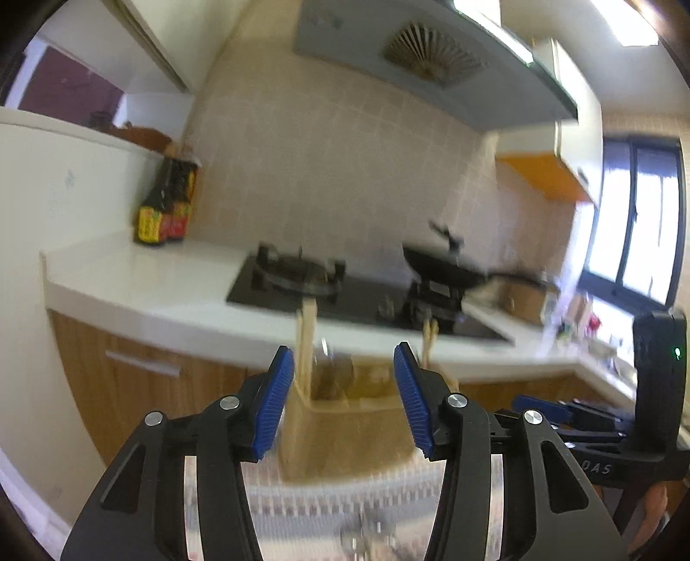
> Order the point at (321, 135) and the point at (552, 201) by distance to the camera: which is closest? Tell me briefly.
The point at (321, 135), I think.
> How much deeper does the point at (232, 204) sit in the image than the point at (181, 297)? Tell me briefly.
Close to 43.4cm.
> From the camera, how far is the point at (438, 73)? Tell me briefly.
Close to 60.7cm.
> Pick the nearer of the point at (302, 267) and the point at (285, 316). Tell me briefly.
The point at (285, 316), I think.
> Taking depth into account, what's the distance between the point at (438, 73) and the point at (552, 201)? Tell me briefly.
Looks like 106.0cm.
